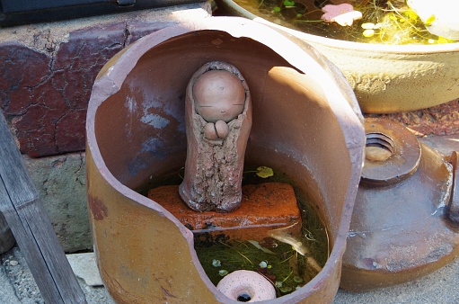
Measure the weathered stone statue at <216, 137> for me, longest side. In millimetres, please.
About 191 millimetres, I think.

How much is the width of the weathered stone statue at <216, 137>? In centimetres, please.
About 7.8 centimetres.

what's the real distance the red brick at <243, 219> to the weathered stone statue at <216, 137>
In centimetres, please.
Somewhere around 13.5 centimetres.

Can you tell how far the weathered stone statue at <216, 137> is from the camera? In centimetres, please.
Depth: 113.1 centimetres.

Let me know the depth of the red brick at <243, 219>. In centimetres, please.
The camera is 119.9 centimetres from the red brick at <243, 219>.

